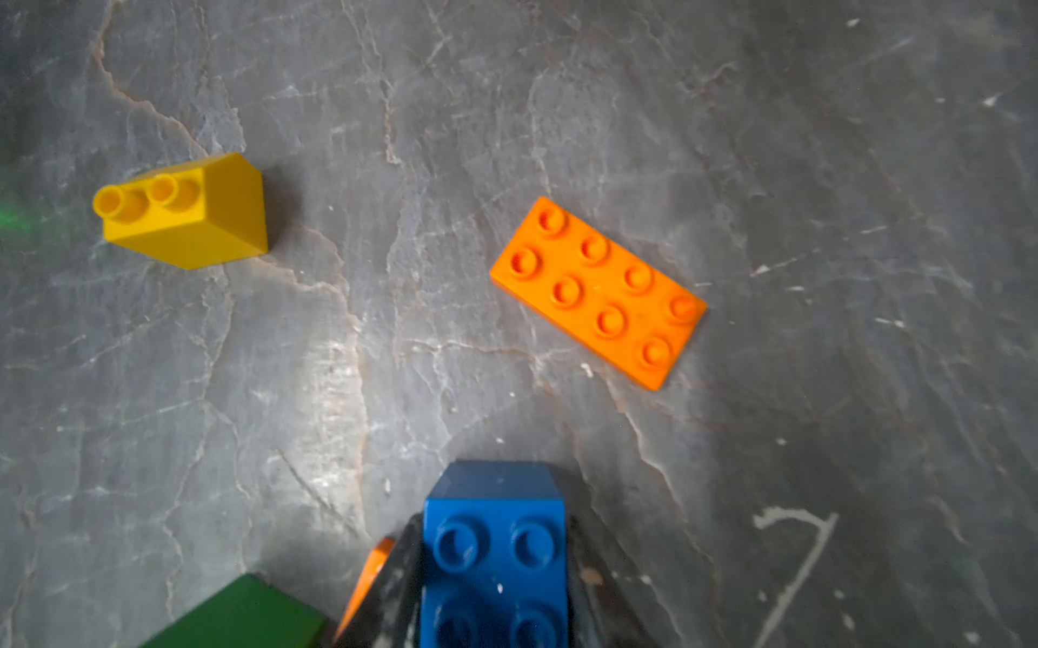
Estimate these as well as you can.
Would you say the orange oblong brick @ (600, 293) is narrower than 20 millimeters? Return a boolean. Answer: false
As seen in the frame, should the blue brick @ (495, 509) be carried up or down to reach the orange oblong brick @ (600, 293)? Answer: up
